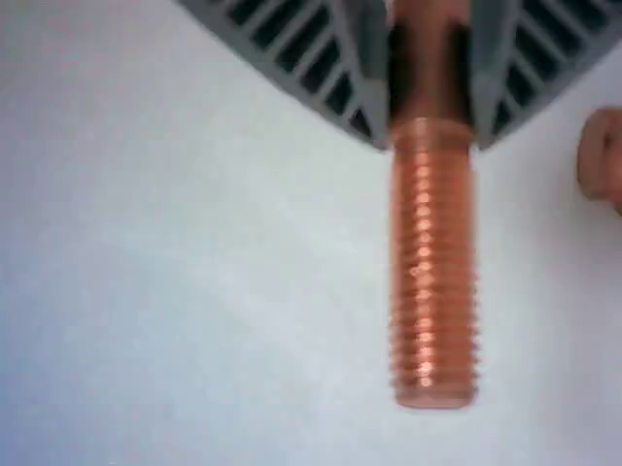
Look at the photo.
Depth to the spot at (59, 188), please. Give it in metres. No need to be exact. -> About 0.15 metres
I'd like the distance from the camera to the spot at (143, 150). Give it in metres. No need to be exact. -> About 0.15 metres
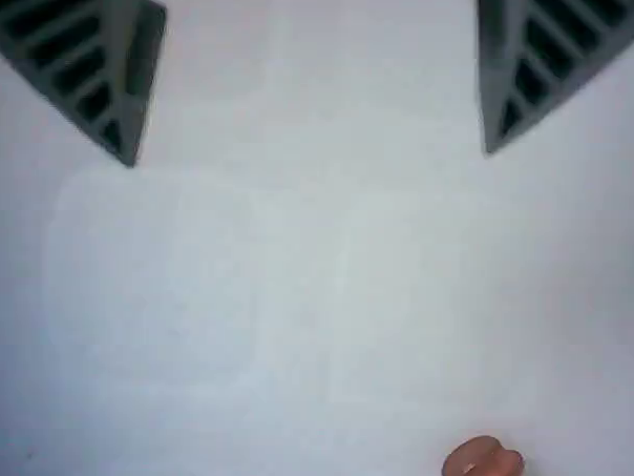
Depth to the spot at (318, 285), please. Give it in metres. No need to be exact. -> About 0.24 metres
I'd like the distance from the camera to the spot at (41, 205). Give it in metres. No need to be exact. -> About 0.24 metres
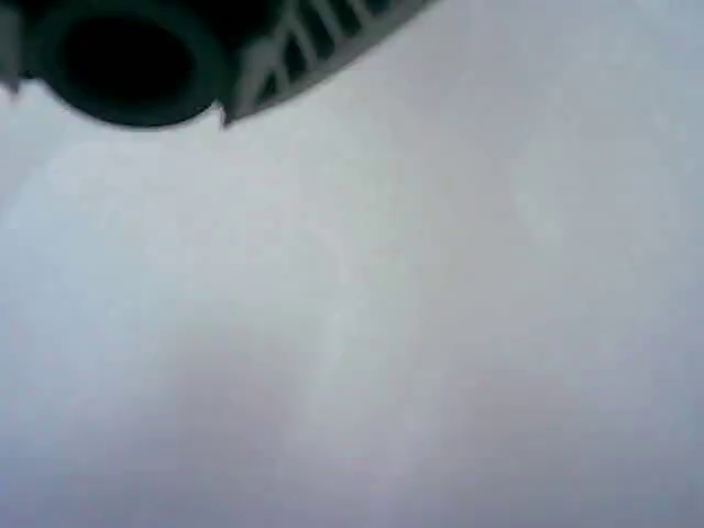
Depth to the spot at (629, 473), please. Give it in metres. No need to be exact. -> About 0.24 metres
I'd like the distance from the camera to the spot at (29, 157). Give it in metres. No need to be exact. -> About 0.19 metres
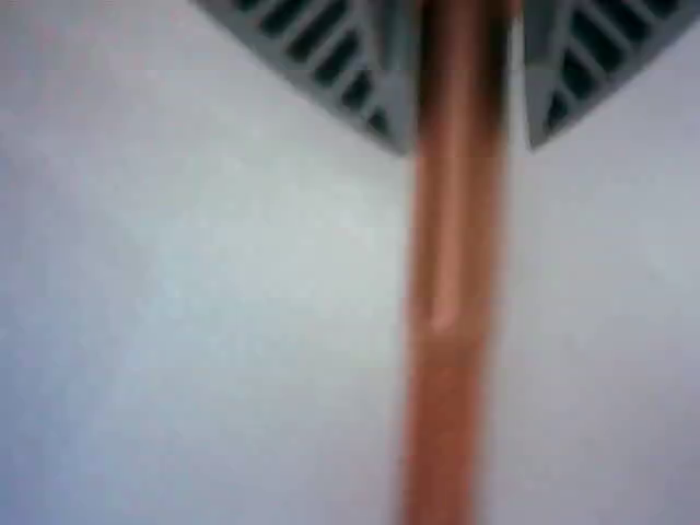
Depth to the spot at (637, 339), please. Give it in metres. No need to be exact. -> About 0.13 metres
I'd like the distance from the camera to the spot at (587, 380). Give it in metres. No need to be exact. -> About 0.14 metres
